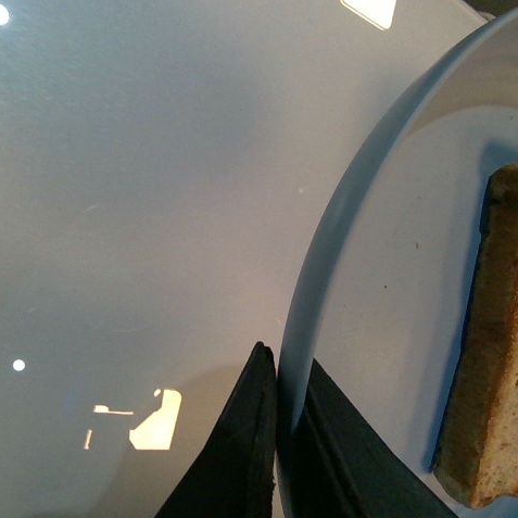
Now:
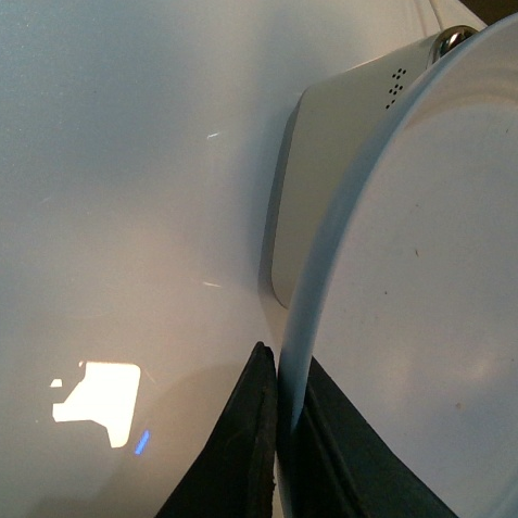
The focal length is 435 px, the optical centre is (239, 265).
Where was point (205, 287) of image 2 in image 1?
[282, 319]
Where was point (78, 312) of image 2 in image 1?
[172, 339]
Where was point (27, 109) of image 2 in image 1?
[139, 153]
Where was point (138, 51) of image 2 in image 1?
[234, 100]
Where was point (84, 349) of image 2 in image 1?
[175, 374]
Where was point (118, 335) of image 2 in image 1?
[205, 362]
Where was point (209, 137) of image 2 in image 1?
[291, 178]
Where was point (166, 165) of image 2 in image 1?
[253, 205]
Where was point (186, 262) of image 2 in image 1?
[266, 295]
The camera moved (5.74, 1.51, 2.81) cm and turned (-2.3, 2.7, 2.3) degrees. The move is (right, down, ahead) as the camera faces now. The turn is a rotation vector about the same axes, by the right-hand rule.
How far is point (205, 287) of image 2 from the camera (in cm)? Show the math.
Same point in image 1: (282, 319)
Lens distortion: small
With the camera's turn undone = (282, 319) rotated by (2.3, -2.7, -2.3) degrees = (263, 300)
Disparity in x = 263 - 205 = 58 px
Pixels from centre = 263 - 239 = 24 px
Depth = (focal length * move right - pixels from centre * move ahead) / disparity = (435 * 5.74 - 24 * 2.81) / 58 = (2496.9 - 67.44) / 58 = 2429.46 / 58 = 41.9 cm
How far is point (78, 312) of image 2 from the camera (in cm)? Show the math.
Same point in image 1: (172, 339)
Lens distortion: small
With the camera's turn undone = (172, 339) rotated by (2.3, -2.7, -2.3) degrees = (154, 325)
Disparity in x = 154 - 78 = 76 px
Pixels from centre = 154 - 239 = -85 px
Depth = (focal length * move right - pixels from centre * move ahead) / disparity = (435 * 5.74 - (-85) * 2.81) / 76 = (2496.9 - (-238.85)) / 76 = 2735.75 / 76 = 36.0 cm
